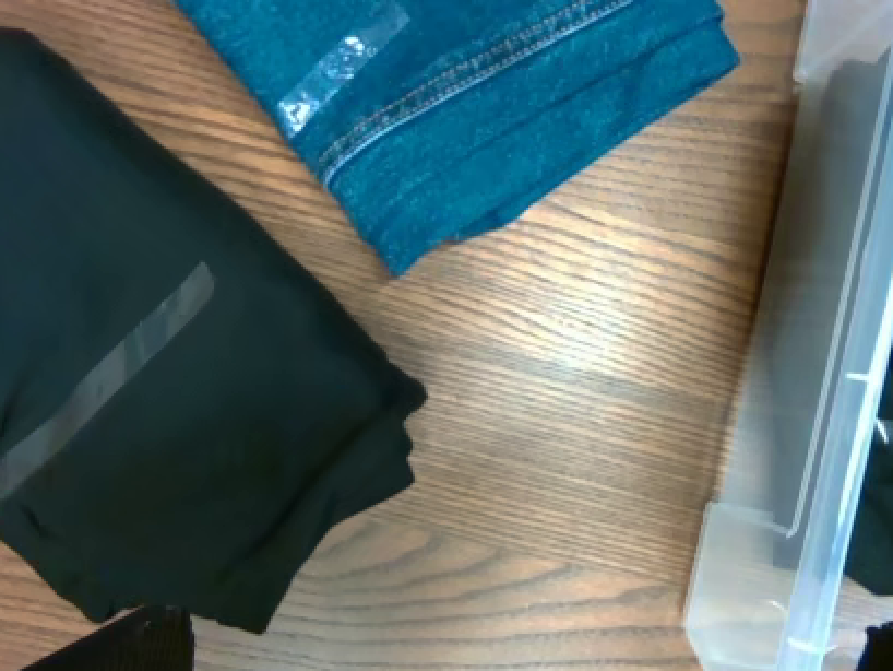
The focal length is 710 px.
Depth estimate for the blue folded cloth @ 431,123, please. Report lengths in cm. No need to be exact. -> 28 cm
